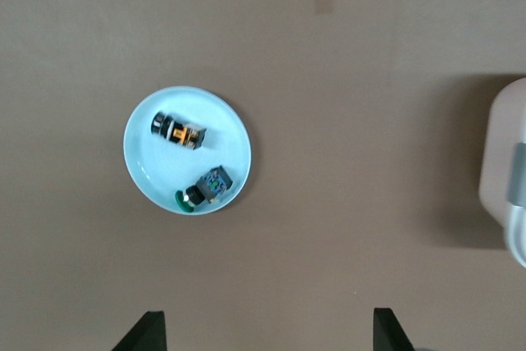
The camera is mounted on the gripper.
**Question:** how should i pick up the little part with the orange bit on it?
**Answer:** grip it gently across its narrow body

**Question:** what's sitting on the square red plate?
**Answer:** the plate is round and light blue; it holds two small parts

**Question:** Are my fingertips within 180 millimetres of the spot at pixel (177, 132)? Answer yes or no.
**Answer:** No.

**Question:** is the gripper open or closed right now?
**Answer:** it's open, with the two fingers well apart.

